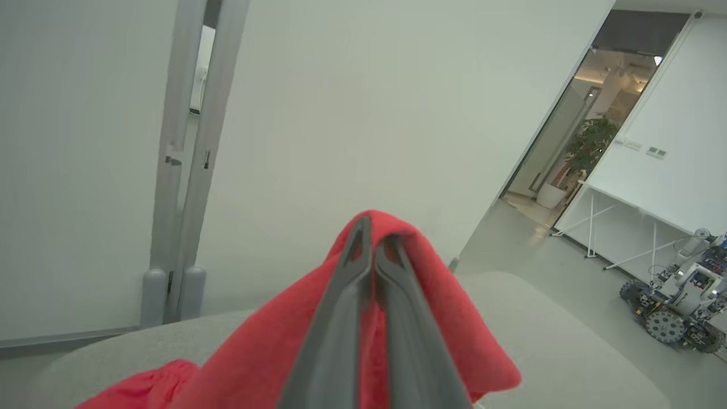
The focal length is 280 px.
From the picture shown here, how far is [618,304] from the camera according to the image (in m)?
2.20

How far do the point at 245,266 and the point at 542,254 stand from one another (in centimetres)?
278.4

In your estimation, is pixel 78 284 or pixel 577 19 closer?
pixel 78 284

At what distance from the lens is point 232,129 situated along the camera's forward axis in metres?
0.51

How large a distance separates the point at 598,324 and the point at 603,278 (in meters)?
1.12

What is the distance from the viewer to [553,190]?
12.519 ft

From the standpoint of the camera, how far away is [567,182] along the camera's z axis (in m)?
3.69

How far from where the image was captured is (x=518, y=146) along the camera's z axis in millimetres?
989

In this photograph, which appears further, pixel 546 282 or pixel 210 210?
pixel 546 282

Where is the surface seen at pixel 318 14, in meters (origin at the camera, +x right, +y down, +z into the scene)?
(-0.078, -0.328, 0.479)

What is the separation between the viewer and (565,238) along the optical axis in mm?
3342

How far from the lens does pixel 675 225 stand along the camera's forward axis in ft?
8.20

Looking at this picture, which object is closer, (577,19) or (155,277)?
(155,277)

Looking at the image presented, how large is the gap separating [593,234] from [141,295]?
3.98m

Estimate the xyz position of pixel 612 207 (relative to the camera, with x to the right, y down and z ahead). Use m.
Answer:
(2.713, 0.042, 2.963)

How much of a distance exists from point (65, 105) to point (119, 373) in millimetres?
376

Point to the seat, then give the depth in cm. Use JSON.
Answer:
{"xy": [545, 334], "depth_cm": 62.3}

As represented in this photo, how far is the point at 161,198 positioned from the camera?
1.680ft
